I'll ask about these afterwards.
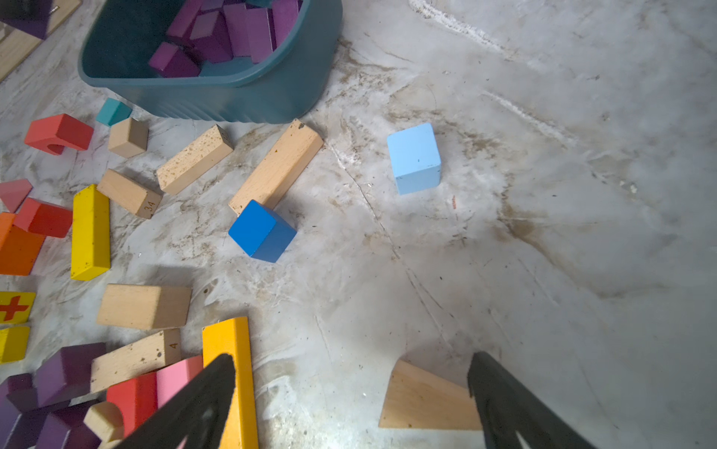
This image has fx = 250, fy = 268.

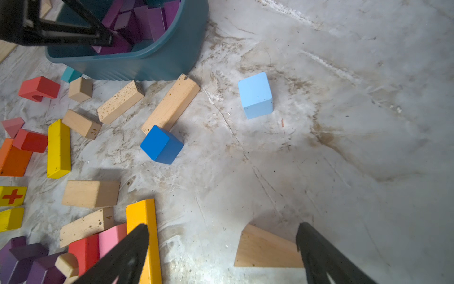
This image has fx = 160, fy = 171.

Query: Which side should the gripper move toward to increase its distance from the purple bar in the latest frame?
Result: right
